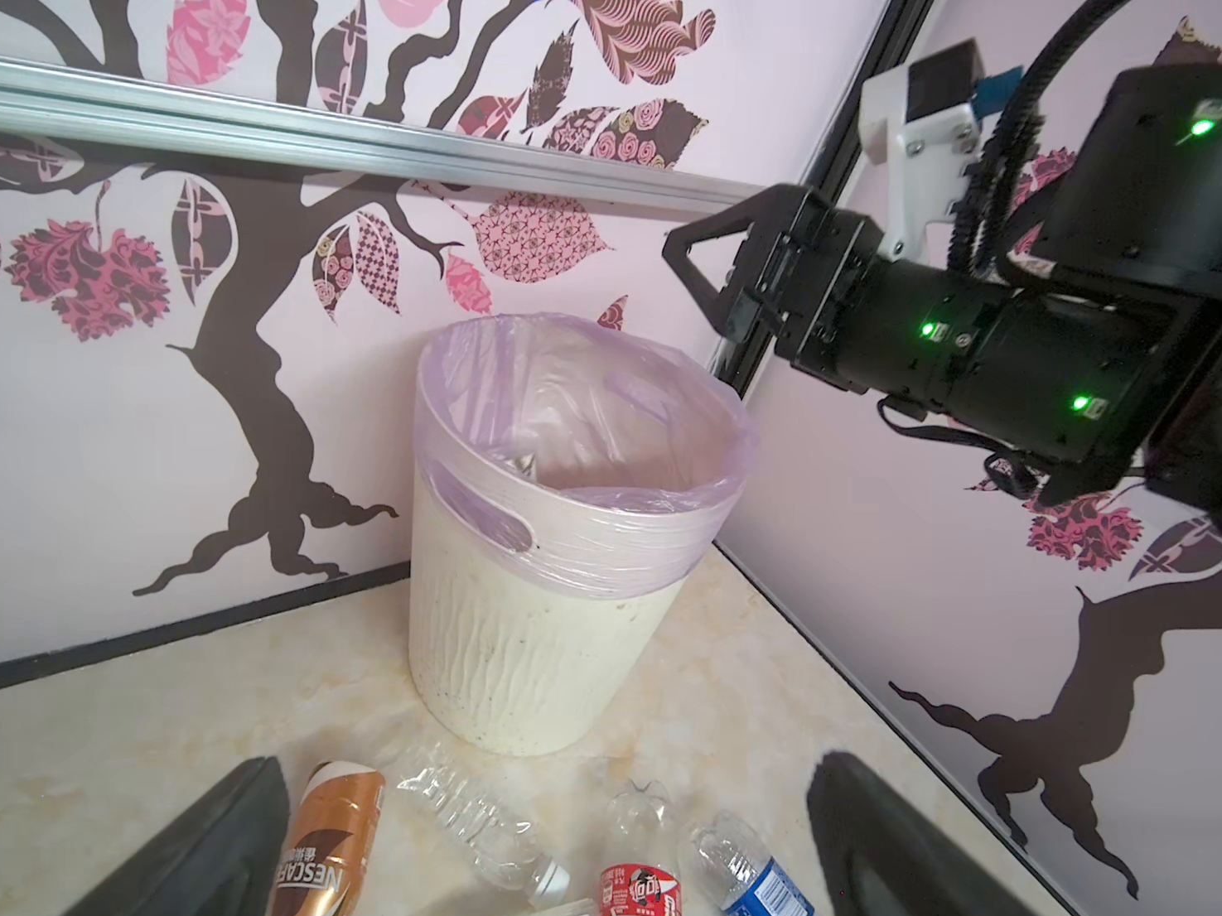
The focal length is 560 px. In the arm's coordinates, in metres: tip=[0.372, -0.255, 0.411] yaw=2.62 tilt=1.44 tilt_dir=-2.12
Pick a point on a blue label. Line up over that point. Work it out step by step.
Blue label: at (775, 913)
Spot straight below the gripper: below the picture
Error right in the picture: about 0.257 m
Error up in the picture: about 0.120 m
Picture right, in the arm's axes = (cos(yaw), sin(yaw)) = (cos(2.62), sin(2.62)) = (-0.867, 0.498)
Picture up, in the arm's axes = (-sin(yaw), cos(yaw)) = (-0.498, -0.867)
Move = error right * picture right + error up * picture up = 0.257 * (-0.867, 0.498) + 0.120 * (-0.498, -0.867) = (-0.283, 0.024) m
New position = tip + move = (0.372, -0.255) + (-0.283, 0.024) = (0.089, -0.231) m
Length of the move = sqrt((-0.283)^2 + 0.024^2) = 0.284 m
Lined up already (within 0.02 m)? 0.284 >= 0.02, so no
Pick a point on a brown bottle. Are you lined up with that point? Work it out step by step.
Brown bottle: at (321, 867)
Spot straight below the gripper: below the picture
Error right in the picture: about -0.071 m
Error up in the picture: about 0.120 m
Picture right, in the arm's axes = (cos(yaw), sin(yaw)) = (cos(2.62), sin(2.62)) = (-0.867, 0.498)
Picture up, in the arm's axes = (-sin(yaw), cos(yaw)) = (-0.498, -0.867)
Move = error right * picture right + error up * picture up = -0.071 * (-0.867, 0.498) + 0.120 * (-0.498, -0.867) = (0.002, -0.139) m
New position = tip + move = (0.372, -0.255) + (0.002, -0.139) = (0.374, -0.394) m
Length of the move = sqrt(0.002^2 + (-0.139)^2) = 0.139 m
Lined up (within 0.02 m)? 0.139 >= 0.02, so no
